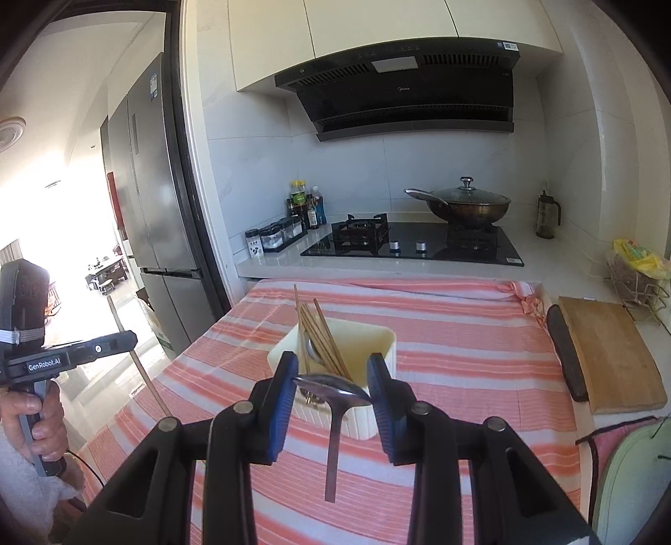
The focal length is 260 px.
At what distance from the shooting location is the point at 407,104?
2.623 feet

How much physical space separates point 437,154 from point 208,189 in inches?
37.68

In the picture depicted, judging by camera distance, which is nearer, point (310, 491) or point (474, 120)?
point (310, 491)

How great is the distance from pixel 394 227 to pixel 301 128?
713 mm

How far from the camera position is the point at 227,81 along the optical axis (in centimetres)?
73.9

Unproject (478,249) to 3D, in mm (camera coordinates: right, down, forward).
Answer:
(484, -133, 740)

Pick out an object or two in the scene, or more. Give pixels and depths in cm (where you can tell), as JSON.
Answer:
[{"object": "cream utensil box", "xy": [380, 339], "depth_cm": 37.5}, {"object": "metal spoon", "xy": [335, 391]}, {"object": "black stove", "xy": [413, 245], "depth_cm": 83.9}, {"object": "wooden cutting board", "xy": [612, 356]}, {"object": "lidded wok", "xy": [470, 206], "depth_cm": 67.0}]

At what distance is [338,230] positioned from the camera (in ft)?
3.216

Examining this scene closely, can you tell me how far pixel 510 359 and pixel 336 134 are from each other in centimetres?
110.0

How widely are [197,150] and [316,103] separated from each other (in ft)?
1.769

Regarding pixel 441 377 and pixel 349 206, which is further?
pixel 349 206

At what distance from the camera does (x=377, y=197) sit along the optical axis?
3.894 feet

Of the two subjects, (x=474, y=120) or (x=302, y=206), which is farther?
(x=302, y=206)

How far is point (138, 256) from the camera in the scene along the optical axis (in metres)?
1.296

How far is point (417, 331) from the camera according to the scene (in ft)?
1.749

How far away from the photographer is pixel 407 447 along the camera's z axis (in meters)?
0.064

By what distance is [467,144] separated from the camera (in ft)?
2.886

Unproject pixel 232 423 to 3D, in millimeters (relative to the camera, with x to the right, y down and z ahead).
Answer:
(-30, 40, 66)
